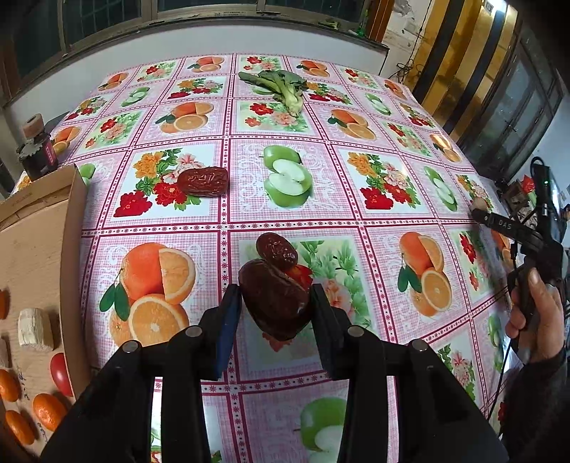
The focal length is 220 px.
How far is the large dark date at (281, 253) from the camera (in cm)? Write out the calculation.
True span ≈ 3.4 cm
Edge pixels: (258, 237), (296, 263)
Span in the image = √((296 − 258)² + (263 − 237)²) = 46 px
Depth = focal length × true span ÷ span in the image = 220 × 3.4 ÷ 46 = 16.3 cm
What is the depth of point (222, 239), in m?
0.170
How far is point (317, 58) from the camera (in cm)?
94.8
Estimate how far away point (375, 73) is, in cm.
103.0
